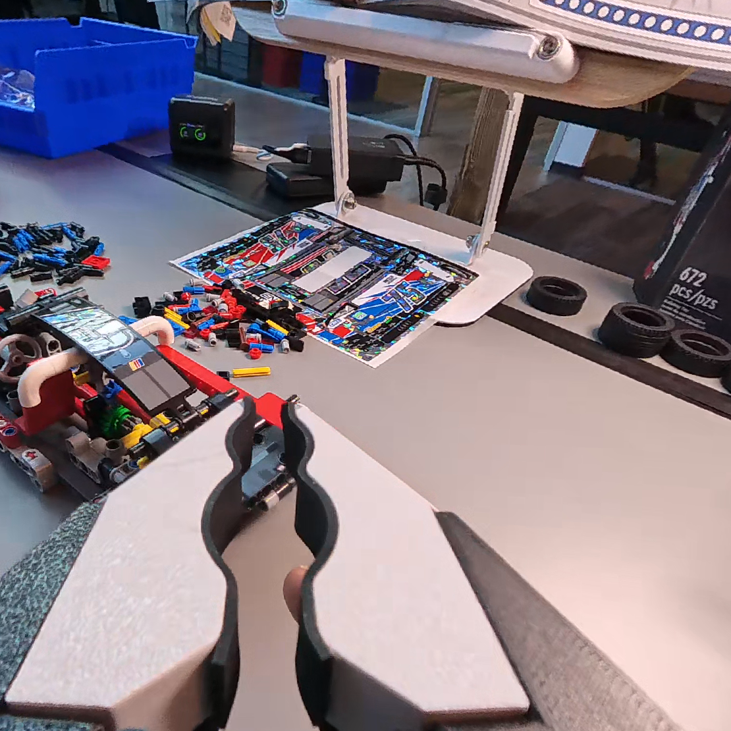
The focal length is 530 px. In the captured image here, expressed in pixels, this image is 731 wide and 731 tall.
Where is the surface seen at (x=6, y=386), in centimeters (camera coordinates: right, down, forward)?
(-19.0, 1.2, 25.2)

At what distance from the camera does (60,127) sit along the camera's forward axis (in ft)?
1.98

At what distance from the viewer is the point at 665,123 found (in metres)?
1.58

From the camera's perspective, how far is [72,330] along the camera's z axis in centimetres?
21.2

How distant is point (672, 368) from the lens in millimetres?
421

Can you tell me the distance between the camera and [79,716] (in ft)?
0.17

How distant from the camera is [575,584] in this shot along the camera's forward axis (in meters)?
0.24

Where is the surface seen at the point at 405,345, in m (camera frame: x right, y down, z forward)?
(0.022, -0.008, 0.385)

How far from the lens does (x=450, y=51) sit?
0.38 metres

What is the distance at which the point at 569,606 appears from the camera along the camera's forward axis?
0.747ft

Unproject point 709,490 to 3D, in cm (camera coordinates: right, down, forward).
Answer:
(17.8, 7.3, 31.1)

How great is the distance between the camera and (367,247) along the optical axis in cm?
49.0
